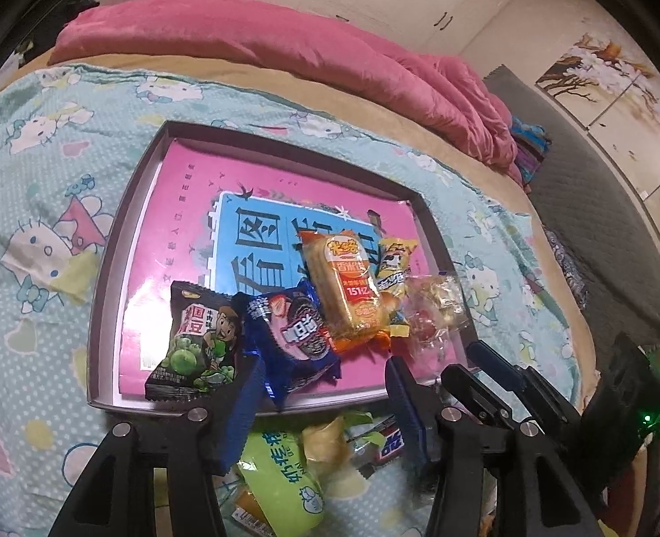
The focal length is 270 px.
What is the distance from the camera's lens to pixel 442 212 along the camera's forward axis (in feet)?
1.279

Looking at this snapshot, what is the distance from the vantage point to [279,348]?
13.2cm

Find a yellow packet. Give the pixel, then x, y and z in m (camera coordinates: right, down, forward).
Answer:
(392, 266), at (0.054, -0.002, 0.233)

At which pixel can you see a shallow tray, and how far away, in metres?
(111, 270), 0.121 metres

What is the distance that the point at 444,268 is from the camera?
289 millimetres

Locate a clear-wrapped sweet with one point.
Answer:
(435, 306)

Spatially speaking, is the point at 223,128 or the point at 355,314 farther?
the point at 223,128

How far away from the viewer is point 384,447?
14.3 cm

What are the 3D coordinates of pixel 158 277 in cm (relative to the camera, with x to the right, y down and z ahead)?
(-11.0, 0.4, 15.1)

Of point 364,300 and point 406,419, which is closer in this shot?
point 406,419

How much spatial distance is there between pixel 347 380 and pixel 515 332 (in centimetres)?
31.7

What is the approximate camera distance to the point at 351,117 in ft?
1.412

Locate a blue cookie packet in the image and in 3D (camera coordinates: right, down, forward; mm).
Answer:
(295, 333), at (-19, 35, 147)

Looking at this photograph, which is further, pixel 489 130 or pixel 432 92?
pixel 489 130

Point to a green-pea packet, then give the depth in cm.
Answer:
(195, 341), 11.9 cm

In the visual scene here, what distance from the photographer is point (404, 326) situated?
0.655 feet

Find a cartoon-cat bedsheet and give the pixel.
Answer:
(36, 235)

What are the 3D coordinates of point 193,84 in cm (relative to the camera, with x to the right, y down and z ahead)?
(-18.5, -25.8, 28.1)

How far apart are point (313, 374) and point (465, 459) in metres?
0.101

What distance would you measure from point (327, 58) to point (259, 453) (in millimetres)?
630

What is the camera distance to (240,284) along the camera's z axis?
18.0cm

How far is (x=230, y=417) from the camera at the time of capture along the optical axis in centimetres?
6.9
